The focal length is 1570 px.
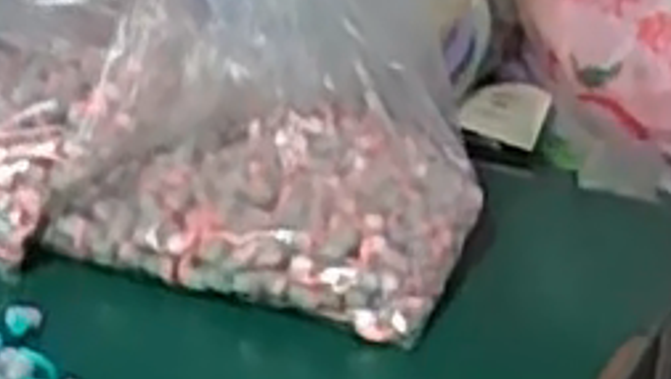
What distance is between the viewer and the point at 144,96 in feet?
2.443

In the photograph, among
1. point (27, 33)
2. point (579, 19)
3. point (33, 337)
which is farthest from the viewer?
point (579, 19)

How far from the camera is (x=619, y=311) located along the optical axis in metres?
0.777

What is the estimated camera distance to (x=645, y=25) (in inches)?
34.21

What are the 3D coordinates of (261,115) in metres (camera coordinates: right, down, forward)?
(-0.036, -0.036, 0.766)

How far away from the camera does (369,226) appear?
2.326 feet

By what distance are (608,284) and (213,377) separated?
216 mm

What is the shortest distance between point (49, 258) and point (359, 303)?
151mm

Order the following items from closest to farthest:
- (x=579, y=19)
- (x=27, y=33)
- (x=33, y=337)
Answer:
(x=33, y=337)
(x=27, y=33)
(x=579, y=19)

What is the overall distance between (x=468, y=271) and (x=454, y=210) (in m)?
0.030

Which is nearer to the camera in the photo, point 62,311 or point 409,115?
point 62,311

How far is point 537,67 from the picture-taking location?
0.939m

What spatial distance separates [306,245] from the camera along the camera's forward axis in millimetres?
692

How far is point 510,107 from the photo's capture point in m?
0.950

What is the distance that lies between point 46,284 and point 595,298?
0.874ft

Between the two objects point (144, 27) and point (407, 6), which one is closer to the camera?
point (144, 27)

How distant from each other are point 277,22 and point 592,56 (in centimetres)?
20.7

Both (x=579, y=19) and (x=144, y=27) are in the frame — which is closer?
(x=144, y=27)

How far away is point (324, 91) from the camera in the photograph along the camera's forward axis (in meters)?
0.790

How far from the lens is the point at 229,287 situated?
0.705m

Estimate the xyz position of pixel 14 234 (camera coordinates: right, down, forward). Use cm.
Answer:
(-14.6, 2.0, 72.2)

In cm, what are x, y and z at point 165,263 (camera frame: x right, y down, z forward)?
(-7.7, 3.3, 71.3)

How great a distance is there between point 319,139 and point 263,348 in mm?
130
